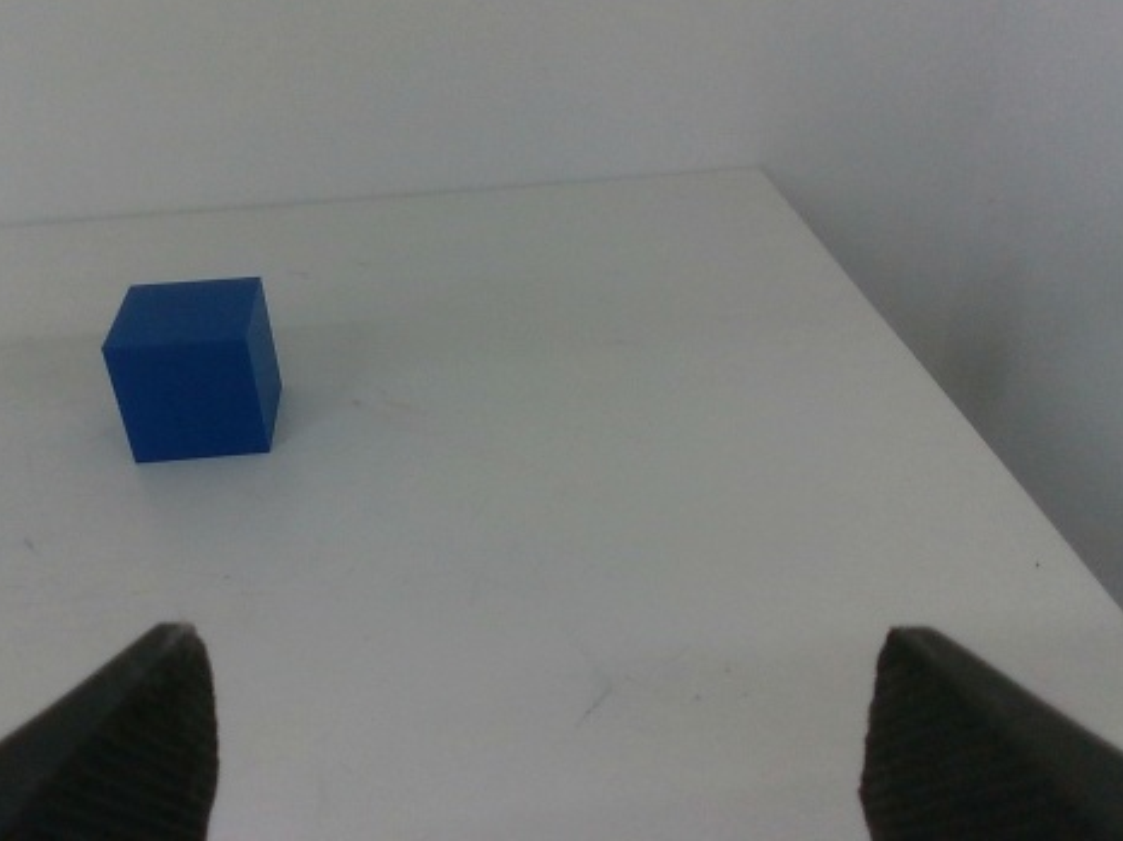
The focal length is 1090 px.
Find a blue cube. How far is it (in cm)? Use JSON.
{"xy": [193, 369], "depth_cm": 39.1}
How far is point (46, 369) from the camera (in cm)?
48.1
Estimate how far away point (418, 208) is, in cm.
61.4
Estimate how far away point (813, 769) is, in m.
0.280
